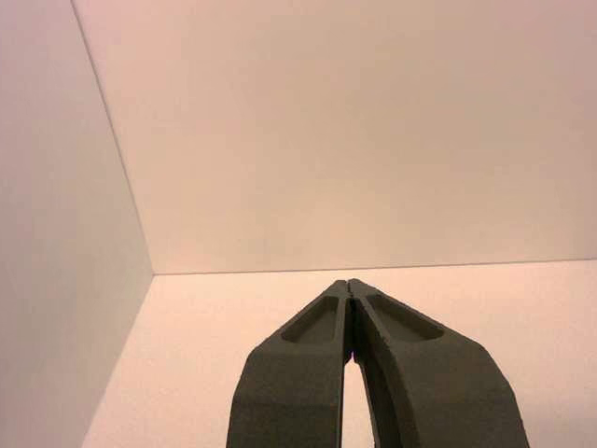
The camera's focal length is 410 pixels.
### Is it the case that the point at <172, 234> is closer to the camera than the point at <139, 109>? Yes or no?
No.

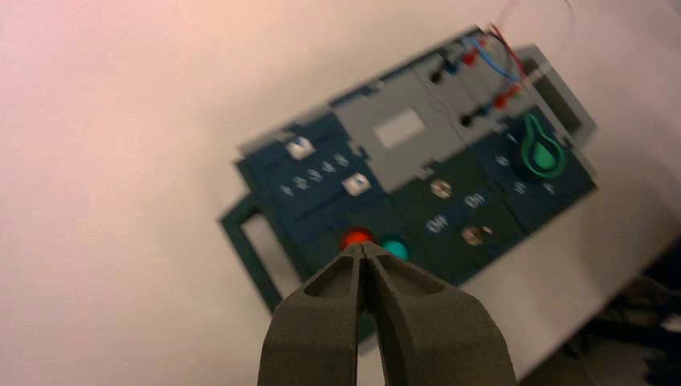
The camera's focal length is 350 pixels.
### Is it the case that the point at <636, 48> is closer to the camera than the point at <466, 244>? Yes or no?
No.

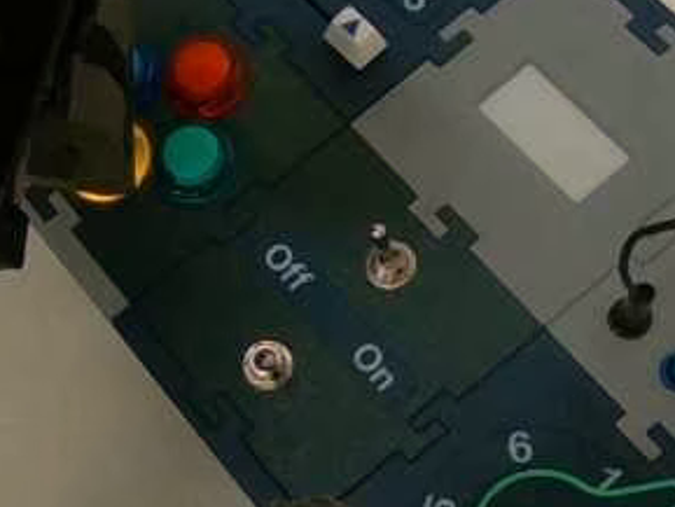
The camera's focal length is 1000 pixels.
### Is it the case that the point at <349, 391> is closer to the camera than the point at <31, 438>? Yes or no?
Yes.

